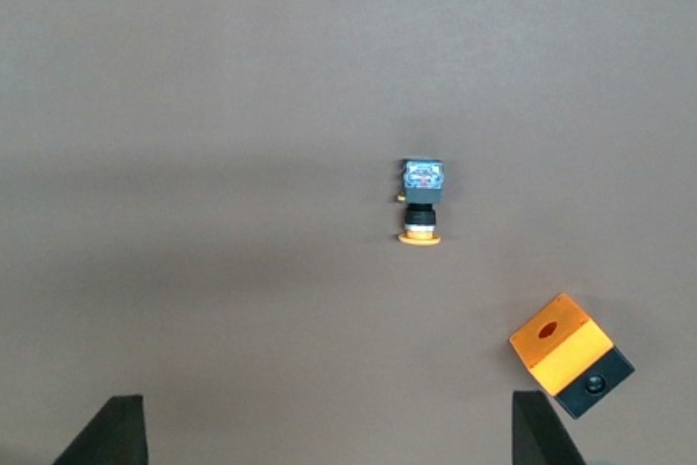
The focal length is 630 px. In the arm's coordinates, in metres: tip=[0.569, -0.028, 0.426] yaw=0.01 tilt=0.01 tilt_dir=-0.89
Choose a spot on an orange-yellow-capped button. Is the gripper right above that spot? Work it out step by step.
Orange-yellow-capped button: pixel (420, 204)
Spot straight below the gripper: (351, 184)
Offset right in the picture ≈ 0.062 m
Offset up in the picture ≈ -0.017 m
Picture right, in the arm's axes = (cos(yaw), sin(yaw)) = (cos(0.01), sin(0.01)) = (1.000, 0.010)
Picture up, in the arm's axes = (-sin(yaw), cos(yaw)) = (-0.010, 1.000)
Move = offset right × picture right + offset up × picture up = 0.062 × (1.000, 0.010) + (-0.017) × (-0.010, 1.000) = (0.062, -0.016) m
Goal = tip + move = (0.569, -0.028) + (0.062, -0.016) = (0.631, -0.044) m
Length of the move = √(0.062² + (-0.016)²) = 0.064 m
Lined up (within 0.02 m)? 0.064 ≥ 0.02, so no
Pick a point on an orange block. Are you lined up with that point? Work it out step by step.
Orange block: pixel (571, 352)
Spot straight below the gripper: (351, 184)
Offset right in the picture ≈ 0.190 m
Offset up in the picture ≈ -0.142 m
Picture right, in the arm's axes = (cos(yaw), sin(yaw)) = (cos(0.01), sin(0.01)) = (1.000, 0.010)
Picture up, in the arm's axes = (-sin(yaw), cos(yaw)) = (-0.010, 1.000)
Move = offset right × picture right + offset up × picture up = 0.190 × (1.000, 0.010) + (-0.142) × (-0.010, 1.000) = (0.191, -0.140) m
Goal = tip + move = (0.569, -0.028) + (0.191, -0.140) = (0.760, -0.168) m
Length of the move = √(0.191² + (-0.140)²) = 0.237 m
Lined up (within 0.02 m)? 0.237 ≥ 0.02, so no
